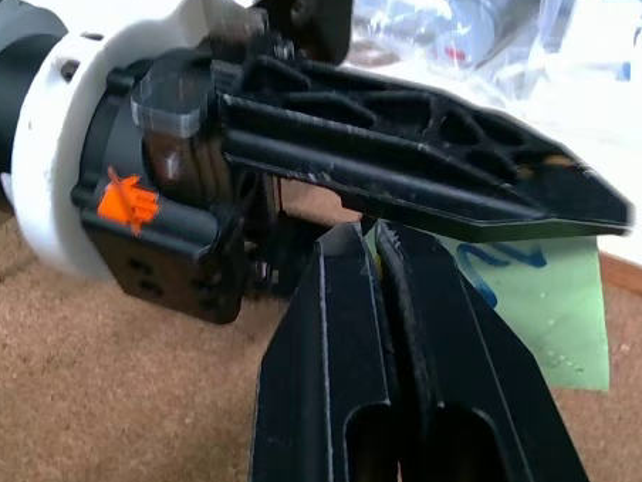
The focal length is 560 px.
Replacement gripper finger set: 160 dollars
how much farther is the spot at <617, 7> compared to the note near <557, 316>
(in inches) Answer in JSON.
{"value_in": 9.9}
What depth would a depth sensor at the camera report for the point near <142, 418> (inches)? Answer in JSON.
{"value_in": 7.1}
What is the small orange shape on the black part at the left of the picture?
A hand-shaped logo
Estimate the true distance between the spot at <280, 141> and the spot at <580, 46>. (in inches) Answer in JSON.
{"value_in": 13.2}
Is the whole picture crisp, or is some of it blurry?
Some of it is blurry
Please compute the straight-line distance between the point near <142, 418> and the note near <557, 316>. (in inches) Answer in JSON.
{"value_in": 5.2}
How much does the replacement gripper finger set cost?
160 dollars
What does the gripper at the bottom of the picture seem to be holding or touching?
A green paper note
